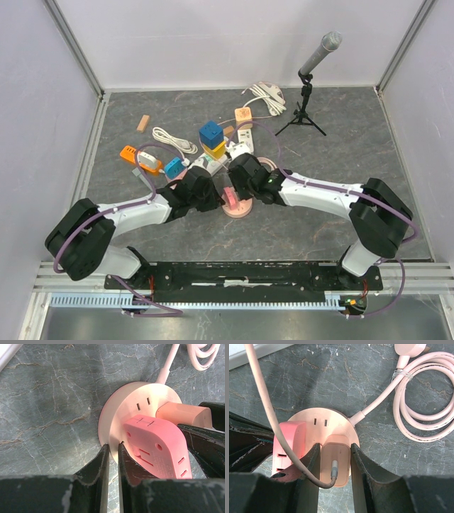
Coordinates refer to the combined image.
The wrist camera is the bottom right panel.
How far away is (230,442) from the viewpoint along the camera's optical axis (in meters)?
0.116

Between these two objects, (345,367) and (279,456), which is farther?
(345,367)

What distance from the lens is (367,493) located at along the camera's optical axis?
0.200 feet

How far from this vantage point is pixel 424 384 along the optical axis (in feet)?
0.654

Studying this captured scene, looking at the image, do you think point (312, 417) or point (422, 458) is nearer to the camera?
point (312, 417)

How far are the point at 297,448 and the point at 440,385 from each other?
19.5 cm

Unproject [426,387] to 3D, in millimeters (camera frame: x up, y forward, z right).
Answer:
(54, 200, 110)

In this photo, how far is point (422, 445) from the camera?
213 millimetres

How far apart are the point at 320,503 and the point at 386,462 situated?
117mm

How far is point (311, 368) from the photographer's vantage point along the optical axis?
0.197 meters

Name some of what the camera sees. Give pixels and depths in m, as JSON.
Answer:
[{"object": "peach plug", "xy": [342, 460], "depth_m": 0.138}]

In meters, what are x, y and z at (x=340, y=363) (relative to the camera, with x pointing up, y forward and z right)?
(0.084, 0.195, -0.002)

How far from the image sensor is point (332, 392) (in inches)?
7.94

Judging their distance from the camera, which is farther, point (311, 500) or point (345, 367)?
point (345, 367)

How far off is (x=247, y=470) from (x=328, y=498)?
0.128 metres

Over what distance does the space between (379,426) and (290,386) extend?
0.131m

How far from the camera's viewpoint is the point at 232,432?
114mm

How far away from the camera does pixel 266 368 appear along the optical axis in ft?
0.647
